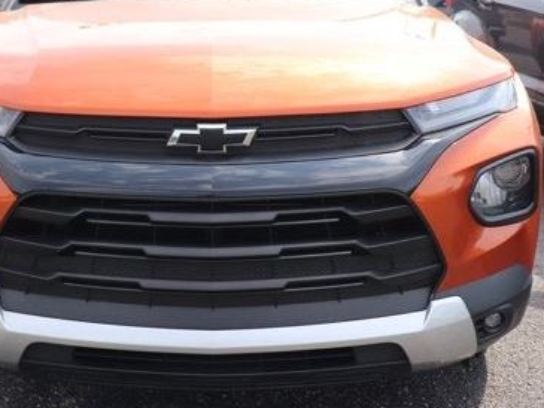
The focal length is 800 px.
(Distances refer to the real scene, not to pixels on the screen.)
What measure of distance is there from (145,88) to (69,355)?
0.72 m

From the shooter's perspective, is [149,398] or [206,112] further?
[149,398]

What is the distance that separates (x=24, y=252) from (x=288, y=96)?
80cm

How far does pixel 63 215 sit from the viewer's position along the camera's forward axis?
2.01 metres

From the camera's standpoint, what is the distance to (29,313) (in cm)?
204

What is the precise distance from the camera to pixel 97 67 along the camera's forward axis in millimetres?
2167

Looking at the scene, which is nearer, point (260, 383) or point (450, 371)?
point (260, 383)

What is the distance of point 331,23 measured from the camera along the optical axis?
2.63m

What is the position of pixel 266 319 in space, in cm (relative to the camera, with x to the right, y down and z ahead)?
(-2, 29, 205)

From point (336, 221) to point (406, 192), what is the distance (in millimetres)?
191

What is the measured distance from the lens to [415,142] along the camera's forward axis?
2.12 metres

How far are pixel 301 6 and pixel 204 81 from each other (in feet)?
3.08

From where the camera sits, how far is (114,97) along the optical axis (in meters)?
2.04

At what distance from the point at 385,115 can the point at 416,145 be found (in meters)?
0.11

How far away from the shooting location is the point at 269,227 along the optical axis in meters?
2.04

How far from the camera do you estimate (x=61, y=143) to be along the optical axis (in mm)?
2050

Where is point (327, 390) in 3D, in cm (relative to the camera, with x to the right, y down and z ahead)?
(18, 63, 277)

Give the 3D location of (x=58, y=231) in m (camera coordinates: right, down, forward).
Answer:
(-0.55, 0.07, 2.04)

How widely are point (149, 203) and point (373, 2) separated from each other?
1.49 meters

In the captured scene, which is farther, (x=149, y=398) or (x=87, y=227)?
(x=149, y=398)

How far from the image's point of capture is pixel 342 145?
2076 millimetres
